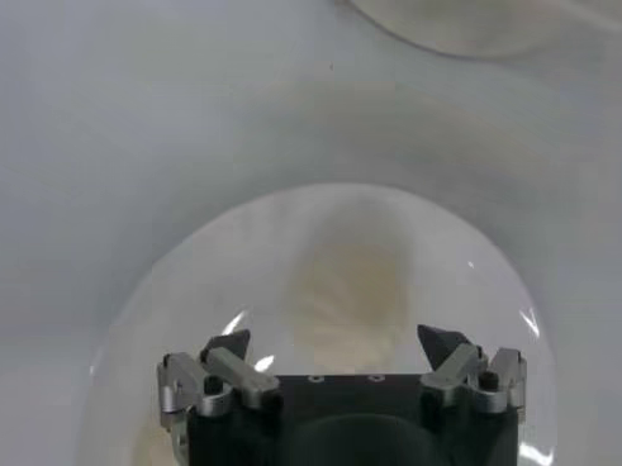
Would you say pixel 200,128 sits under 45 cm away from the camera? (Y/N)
Y
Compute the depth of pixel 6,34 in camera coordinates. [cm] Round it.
Around 24 cm
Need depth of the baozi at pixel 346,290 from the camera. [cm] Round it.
Around 27 cm
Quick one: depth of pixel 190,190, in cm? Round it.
Around 26 cm
